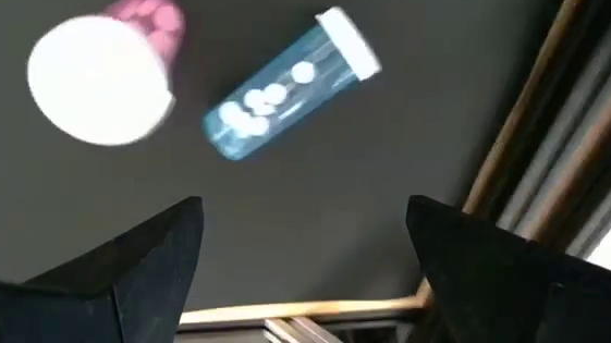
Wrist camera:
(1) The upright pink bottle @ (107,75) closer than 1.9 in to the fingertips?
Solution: no
